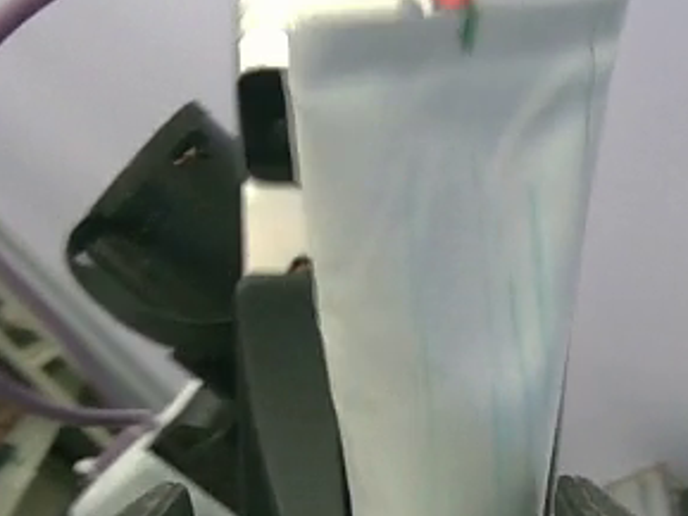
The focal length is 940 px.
Compute the depth of the point at 51,450 in camera coordinates.
Answer:
Somewhere near 272.2 cm.
how far is the point at 415,253 from the point at 346,27 in real life
Answer:
Somewhere around 2.8 cm.
The point at 351,198 further away than the point at 220,362? Answer yes or no.
Answer:
No
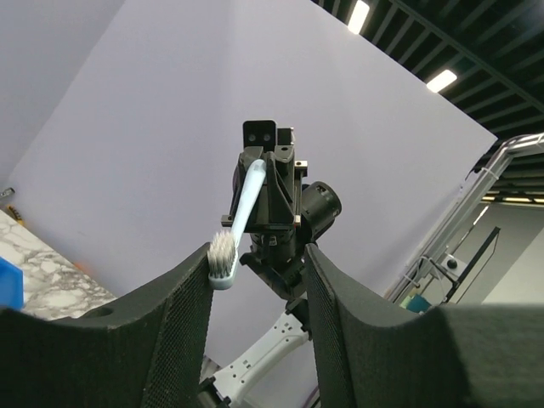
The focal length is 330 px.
Compute the depth of the point at 308,147 in camera coordinates.
Answer:
Somewhere near 86.3 cm.
how far is the point at 212,382 from the point at 395,249 in real life
Answer:
Somewhere around 54.1 cm.
The point at 501,243 further away than the point at 395,249? Answer yes or no.
Answer:
Yes
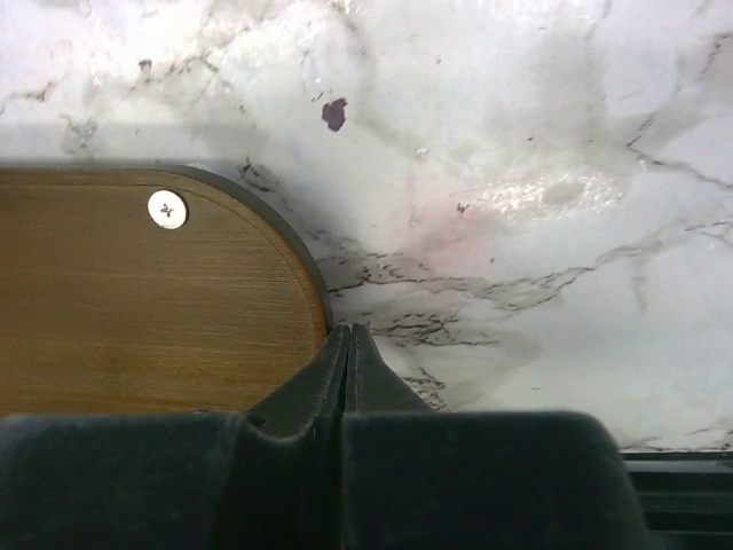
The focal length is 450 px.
Compute the depth of the point at 41,322 in camera coordinates.
Answer:
Somewhere near 18.0 cm.
how far is the point at 41,322 from the point at 629,306 in real life
Answer:
Somewhere around 22.4 cm.
The point at 629,306 further away than the point at 448,456? Answer yes or no.
Answer:
Yes
